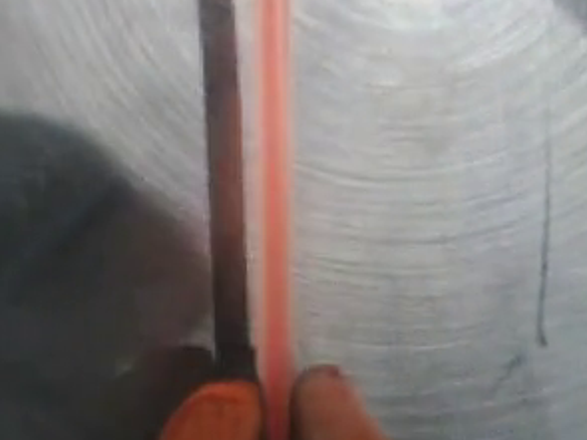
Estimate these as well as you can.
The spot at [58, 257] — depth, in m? about 0.138 m
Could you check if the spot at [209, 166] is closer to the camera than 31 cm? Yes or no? yes
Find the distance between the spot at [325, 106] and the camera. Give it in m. about 0.135 m
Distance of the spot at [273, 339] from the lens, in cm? about 14.3 cm
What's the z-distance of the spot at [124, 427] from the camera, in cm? about 14.5 cm
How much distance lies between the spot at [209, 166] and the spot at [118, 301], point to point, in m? about 0.024 m
